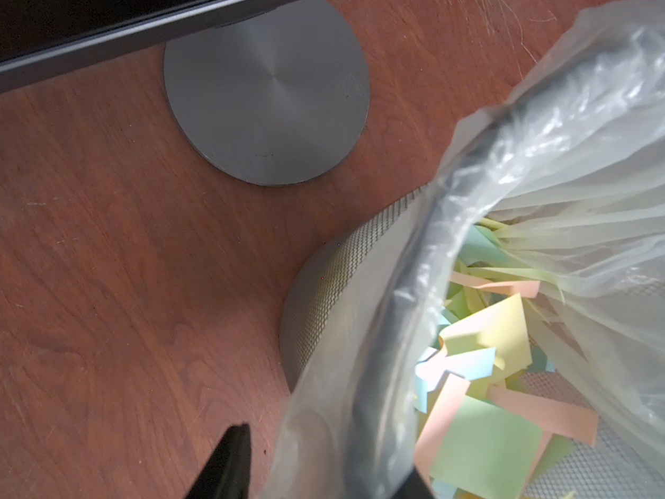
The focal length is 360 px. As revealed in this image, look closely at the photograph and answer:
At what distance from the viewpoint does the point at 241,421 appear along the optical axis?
0.311 metres

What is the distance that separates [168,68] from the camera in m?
0.293

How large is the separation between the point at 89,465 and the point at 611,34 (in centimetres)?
38.0

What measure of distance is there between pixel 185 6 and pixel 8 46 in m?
0.065

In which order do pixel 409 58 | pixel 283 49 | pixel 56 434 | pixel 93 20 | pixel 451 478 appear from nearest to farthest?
pixel 93 20 → pixel 451 478 → pixel 56 434 → pixel 283 49 → pixel 409 58

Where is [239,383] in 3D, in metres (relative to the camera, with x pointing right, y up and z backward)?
(-0.082, -0.108, -0.311)

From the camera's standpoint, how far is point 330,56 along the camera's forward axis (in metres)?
0.338

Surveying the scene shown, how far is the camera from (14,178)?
0.871 ft

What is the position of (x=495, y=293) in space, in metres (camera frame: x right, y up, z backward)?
(0.098, -0.024, -0.224)

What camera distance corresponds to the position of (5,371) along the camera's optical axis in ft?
0.855

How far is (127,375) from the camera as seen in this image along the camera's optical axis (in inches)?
11.23

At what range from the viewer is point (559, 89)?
0.085 meters

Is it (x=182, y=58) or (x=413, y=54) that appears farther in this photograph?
(x=413, y=54)

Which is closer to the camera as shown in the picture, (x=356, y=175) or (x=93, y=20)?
(x=93, y=20)

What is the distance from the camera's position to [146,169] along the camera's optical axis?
0.293 m

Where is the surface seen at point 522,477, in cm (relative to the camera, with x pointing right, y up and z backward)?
(10.5, -11.8, -21.2)

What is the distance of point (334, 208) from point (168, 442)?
0.235m

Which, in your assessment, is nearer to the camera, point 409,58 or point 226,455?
point 226,455

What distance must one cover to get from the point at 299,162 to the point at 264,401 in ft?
0.665

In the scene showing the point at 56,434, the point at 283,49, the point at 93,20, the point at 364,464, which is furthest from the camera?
the point at 283,49

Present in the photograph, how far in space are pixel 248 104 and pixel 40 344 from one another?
24.9 cm

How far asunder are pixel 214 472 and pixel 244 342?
245mm

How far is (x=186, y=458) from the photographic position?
0.297m
